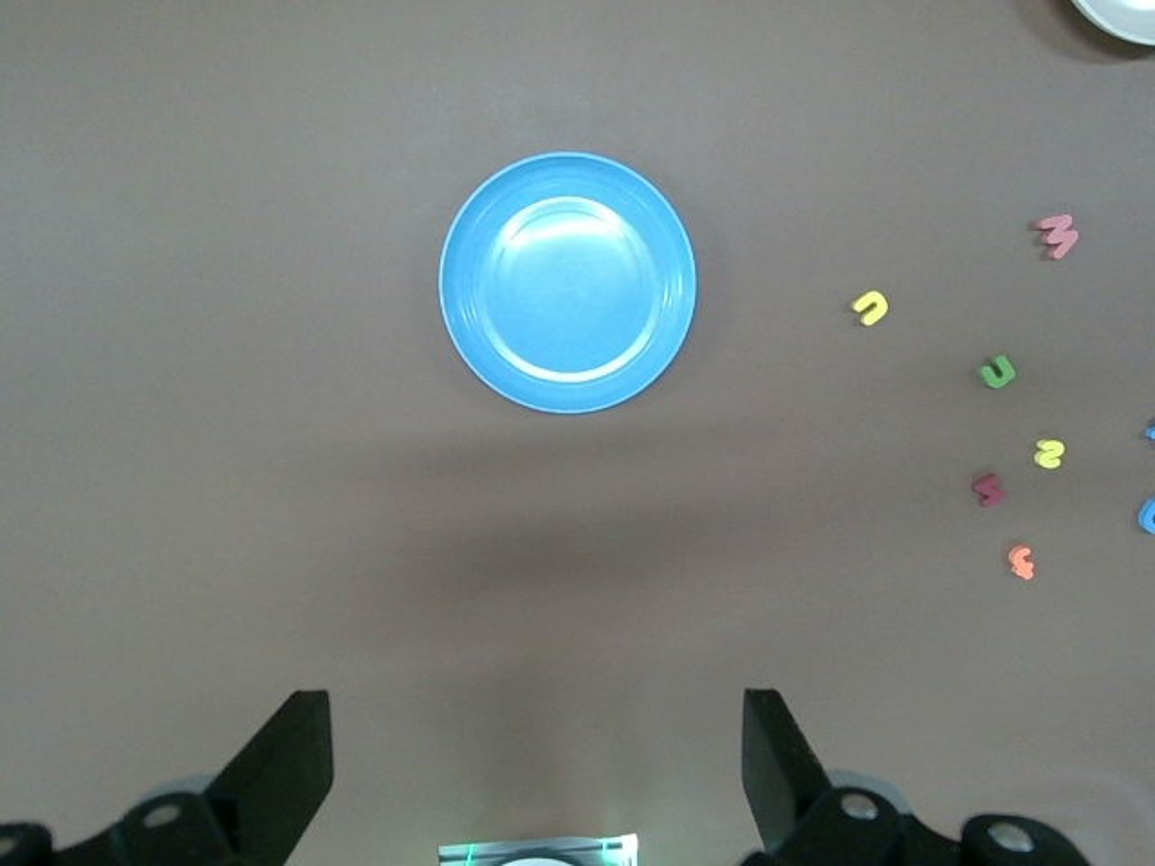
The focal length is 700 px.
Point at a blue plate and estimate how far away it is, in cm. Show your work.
Pixel: (567, 257)
Edge pixels: (568, 154), (568, 412)
Span in the image = 412 − 154 = 258 px
True span ≈ 19.6 cm
Depth = focal length × true span / span in the image = 700 × 19.6 / 258 = 53.2 cm
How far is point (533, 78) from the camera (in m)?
0.53
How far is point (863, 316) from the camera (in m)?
0.57
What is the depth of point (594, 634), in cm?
63.3
